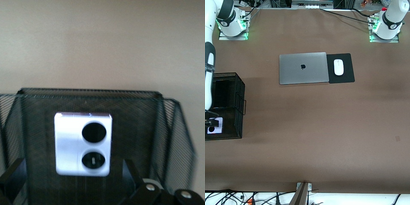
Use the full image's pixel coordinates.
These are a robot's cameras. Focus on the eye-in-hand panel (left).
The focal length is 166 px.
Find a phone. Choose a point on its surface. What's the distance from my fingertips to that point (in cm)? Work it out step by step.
Where the fingertips would meet: pixel (76, 163), depth: about 16.4 cm
Phone: pixel (82, 144), depth: about 21.9 cm
Forward = object depth - fingertip depth = 21.9 - 16.4 = 5.5 cm
Right of the fingertips: about 0.5 cm
Down from the fingertips: about -0.4 cm
Straight-line distance = sqrt(forward^2 + right^2 + down^2) = sqrt(5.5^2 + 0.5^2 + (-0.4)^2) = 5.5 cm
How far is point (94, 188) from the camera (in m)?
0.322
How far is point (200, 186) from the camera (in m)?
0.320
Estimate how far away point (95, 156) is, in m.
0.221
